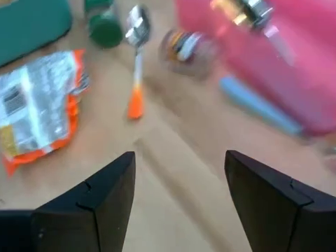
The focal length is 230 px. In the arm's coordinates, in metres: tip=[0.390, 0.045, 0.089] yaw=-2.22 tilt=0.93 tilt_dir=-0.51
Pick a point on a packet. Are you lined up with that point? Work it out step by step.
Packet: pixel (35, 115)
Going straight down, the gripper lands at: (198, 206)
Gap right in the picture: about -0.151 m
Gap up in the picture: about 0.083 m
Picture right, in the arm's axes = (cos(yaw), sin(yaw)) = (cos(-2.22), sin(-2.22)) = (-0.605, -0.797)
Picture up, in the arm's axes = (-sin(yaw), cos(yaw)) = (0.797, -0.605)
Move = gap right * picture right + gap up * picture up = -0.151 * (-0.605, -0.797) + 0.083 * (0.797, -0.605) = (0.158, 0.070) m
Target = tip + move = (0.390, 0.045) + (0.158, 0.070) = (0.548, 0.115) m
Distance to move = sqrt(0.158^2 + 0.070^2) = 0.173 m
Lined up (within 0.02 m)? 0.173 >= 0.02, so no
